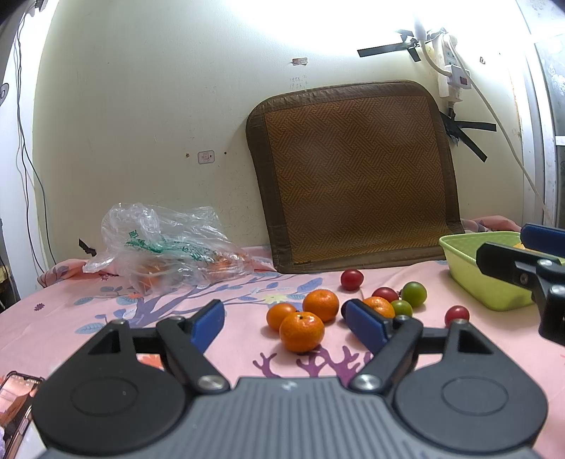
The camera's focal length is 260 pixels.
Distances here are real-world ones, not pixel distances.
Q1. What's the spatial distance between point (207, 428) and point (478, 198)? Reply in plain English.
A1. Looks like 63.5cm.

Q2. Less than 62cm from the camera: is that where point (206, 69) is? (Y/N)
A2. Y

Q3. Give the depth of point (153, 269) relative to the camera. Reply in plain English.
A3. 38.7cm.

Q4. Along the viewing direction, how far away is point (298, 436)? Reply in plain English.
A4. 4.2cm from the camera.

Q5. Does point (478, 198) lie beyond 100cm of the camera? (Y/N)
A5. N

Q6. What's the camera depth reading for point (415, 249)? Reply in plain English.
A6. 44.0cm from the camera.

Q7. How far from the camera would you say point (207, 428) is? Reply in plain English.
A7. Point (207, 428) sits about 4.3cm away.

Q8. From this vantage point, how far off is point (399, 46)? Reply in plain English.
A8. It's roughly 40.3cm from the lens.

